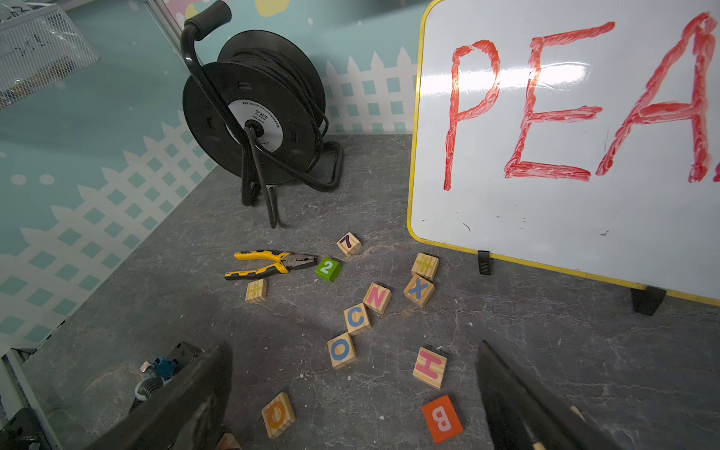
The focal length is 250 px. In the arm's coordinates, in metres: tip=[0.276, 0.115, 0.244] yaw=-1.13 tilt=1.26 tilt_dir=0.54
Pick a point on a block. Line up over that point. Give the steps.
Block: pixel (443, 422)
Going straight down, the gripper lands at: (420, 440)
Gap right in the image ≈ 0.027 m
Gap up in the image ≈ 0.012 m
Image right, in the arm's axes = (cos(yaw), sin(yaw)) = (cos(-1.13), sin(-1.13)) = (0.427, -0.904)
Image up, in the arm's axes = (-sin(yaw), cos(yaw)) = (0.904, 0.427)
Move = gap right × image right + gap up × image up = 0.027 × (0.427, -0.904) + 0.012 × (0.904, 0.427) = (0.022, -0.019) m
New position = tip + move = (0.276, 0.115) + (0.022, -0.019) = (0.298, 0.096) m
Length of the move = √(0.022² + (-0.019)²) = 0.029 m
Lined up before the move (within 0.02 m)? 0.029 ≥ 0.02, so no
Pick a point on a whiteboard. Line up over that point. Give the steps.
Whiteboard: pixel (626, 225)
Going straight down, the gripper lands at: (420, 440)
Gap right in the image ≈ 0.243 m
Gap up in the image ≈ 0.150 m
Image right, in the arm's axes = (cos(yaw), sin(yaw)) = (cos(-1.13), sin(-1.13)) = (0.427, -0.904)
Image up, in the arm's axes = (-sin(yaw), cos(yaw)) = (0.904, 0.427)
Move = gap right × image right + gap up × image up = 0.243 × (0.427, -0.904) + 0.150 × (0.904, 0.427) = (0.239, -0.156) m
New position = tip + move = (0.276, 0.115) + (0.239, -0.156) = (0.515, -0.041) m
Length of the move = √(0.239² + (-0.156)²) = 0.285 m
Lined up before the move (within 0.02 m)? 0.285 ≥ 0.02, so no
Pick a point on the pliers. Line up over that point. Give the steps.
Pliers: pixel (288, 261)
Going straight down, the gripper lands at: (420, 440)
Gap right in the image ≈ -0.184 m
Gap up in the image ≈ 0.225 m
Image right, in the arm's axes = (cos(yaw), sin(yaw)) = (cos(-1.13), sin(-1.13)) = (0.427, -0.904)
Image up, in the arm's axes = (-sin(yaw), cos(yaw)) = (0.904, 0.427)
Move = gap right × image right + gap up × image up = -0.184 × (0.427, -0.904) + 0.225 × (0.904, 0.427) = (0.125, 0.262) m
New position = tip + move = (0.276, 0.115) + (0.125, 0.262) = (0.401, 0.377) m
Length of the move = √(0.125² + 0.262²) = 0.290 m
Lined up before the move (within 0.02 m)? 0.290 ≥ 0.02, so no
